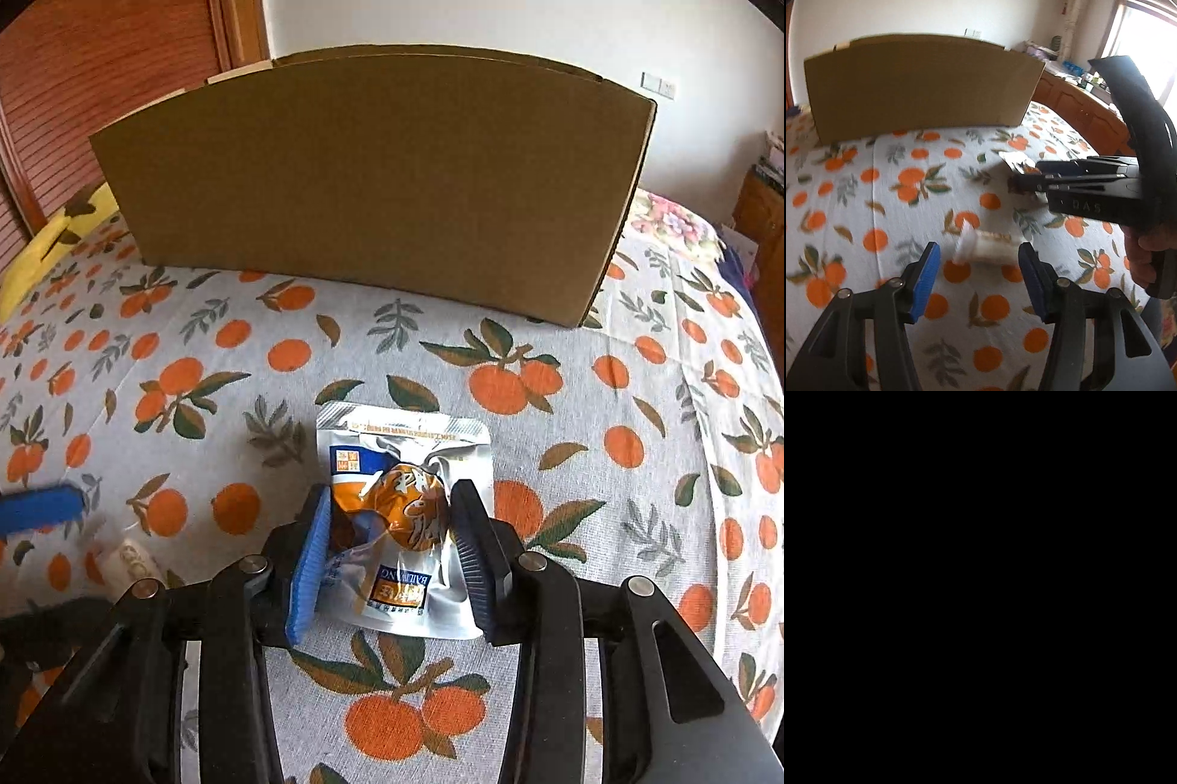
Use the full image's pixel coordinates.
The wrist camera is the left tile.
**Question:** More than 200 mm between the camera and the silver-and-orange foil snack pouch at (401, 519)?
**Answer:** No.

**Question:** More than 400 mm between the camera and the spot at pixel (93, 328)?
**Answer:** No.

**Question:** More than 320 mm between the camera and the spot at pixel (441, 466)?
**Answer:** No.

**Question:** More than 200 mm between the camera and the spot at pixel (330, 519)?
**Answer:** No.

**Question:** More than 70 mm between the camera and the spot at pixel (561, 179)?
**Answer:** Yes.

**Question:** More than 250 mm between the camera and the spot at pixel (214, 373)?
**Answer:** No.

